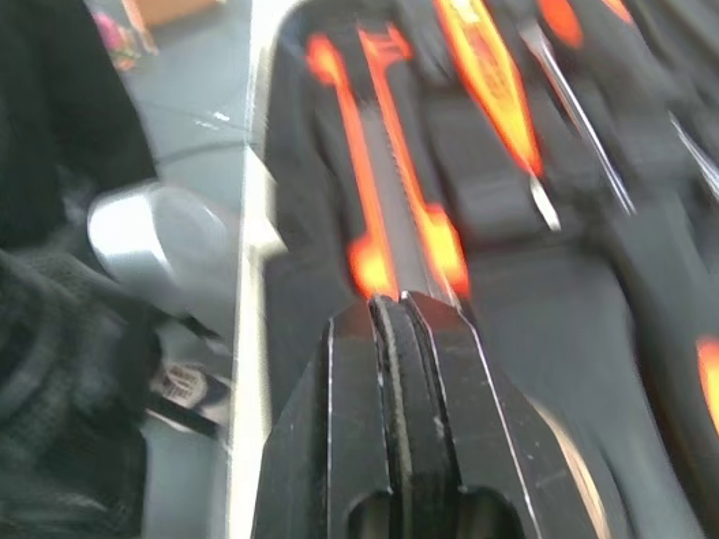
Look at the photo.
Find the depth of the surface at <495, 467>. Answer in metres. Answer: 0.059
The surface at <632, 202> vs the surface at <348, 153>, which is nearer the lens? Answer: surface at <632, 202>
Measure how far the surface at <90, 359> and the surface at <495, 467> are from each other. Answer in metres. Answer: 0.244
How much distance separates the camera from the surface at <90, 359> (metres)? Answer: 0.257
